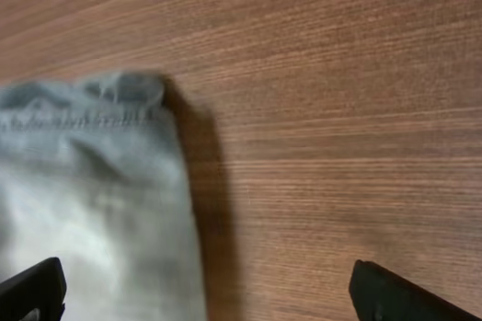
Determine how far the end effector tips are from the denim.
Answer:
About 21 cm.
